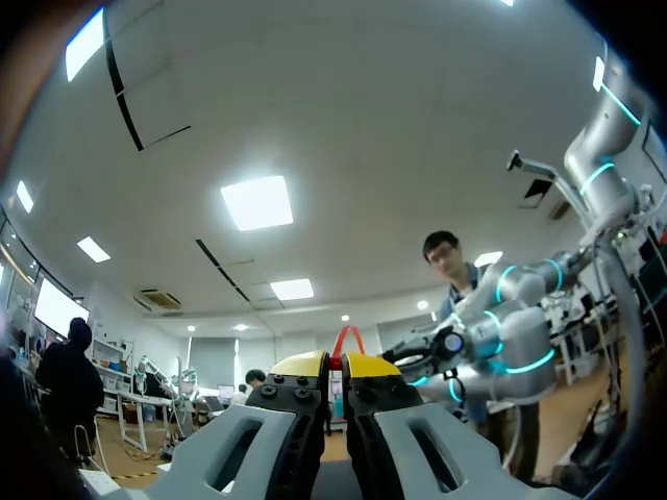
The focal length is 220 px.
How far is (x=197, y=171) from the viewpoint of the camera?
1.495 m

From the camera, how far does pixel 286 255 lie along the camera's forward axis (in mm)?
2689

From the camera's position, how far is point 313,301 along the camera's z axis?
3922 millimetres

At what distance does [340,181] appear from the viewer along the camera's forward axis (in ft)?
6.242

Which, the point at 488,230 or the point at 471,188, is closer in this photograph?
the point at 471,188

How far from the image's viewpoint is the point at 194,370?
101.01 inches

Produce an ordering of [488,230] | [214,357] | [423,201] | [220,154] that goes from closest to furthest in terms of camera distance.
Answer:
[220,154], [423,201], [488,230], [214,357]

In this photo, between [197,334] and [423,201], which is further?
[197,334]

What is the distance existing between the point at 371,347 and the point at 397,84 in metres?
5.130

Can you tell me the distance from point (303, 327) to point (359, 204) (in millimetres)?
3509

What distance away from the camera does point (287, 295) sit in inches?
138.61

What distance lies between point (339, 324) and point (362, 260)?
2.415 meters

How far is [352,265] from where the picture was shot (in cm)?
310.2

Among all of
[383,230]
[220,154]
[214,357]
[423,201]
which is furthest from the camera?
[214,357]

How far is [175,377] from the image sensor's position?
222.9 centimetres

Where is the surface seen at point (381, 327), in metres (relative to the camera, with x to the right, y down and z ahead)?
(1.087, 1.752, 5.264)

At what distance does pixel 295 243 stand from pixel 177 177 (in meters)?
1.499

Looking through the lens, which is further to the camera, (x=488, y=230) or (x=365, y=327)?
(x=365, y=327)

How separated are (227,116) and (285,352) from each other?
490.1cm

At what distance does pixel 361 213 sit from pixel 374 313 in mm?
2936

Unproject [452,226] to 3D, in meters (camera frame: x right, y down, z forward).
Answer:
(1.551, -0.422, 2.697)

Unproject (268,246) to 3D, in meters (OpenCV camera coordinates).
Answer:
(-0.818, -0.132, 2.490)

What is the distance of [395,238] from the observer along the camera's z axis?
8.967 feet
